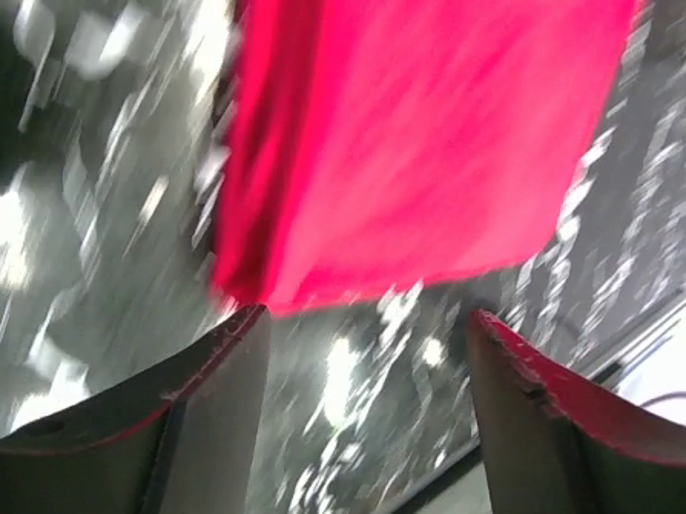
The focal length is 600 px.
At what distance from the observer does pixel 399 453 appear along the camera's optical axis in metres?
0.384

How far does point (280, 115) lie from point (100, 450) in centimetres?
13.3

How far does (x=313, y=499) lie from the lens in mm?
336

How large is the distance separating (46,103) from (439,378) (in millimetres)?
285

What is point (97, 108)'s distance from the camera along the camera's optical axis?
6.35 inches

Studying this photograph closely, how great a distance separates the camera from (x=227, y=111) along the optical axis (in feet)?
0.618

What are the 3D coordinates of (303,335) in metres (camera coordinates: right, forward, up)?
(-0.017, 0.263, -0.034)

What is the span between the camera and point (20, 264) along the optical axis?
0.167 meters

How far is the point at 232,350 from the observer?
0.378 ft

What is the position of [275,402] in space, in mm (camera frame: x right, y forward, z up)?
(-30, 271, -65)

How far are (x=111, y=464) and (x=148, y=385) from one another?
3.0cm

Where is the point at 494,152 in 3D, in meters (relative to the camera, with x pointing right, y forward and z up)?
(0.064, 0.249, 0.044)

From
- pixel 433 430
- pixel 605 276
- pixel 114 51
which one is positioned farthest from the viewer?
pixel 605 276

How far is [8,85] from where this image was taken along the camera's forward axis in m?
0.145

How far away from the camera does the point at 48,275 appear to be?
174 millimetres

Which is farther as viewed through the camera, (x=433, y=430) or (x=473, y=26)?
(x=433, y=430)

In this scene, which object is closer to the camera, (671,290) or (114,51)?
(114,51)

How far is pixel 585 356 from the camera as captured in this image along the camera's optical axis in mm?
579

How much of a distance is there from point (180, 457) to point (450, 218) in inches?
7.20

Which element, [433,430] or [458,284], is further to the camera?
[433,430]

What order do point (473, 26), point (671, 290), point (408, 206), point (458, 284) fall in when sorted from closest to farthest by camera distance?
1. point (473, 26)
2. point (408, 206)
3. point (458, 284)
4. point (671, 290)

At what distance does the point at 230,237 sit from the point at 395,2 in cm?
9.1

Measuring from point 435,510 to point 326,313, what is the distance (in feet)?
0.917
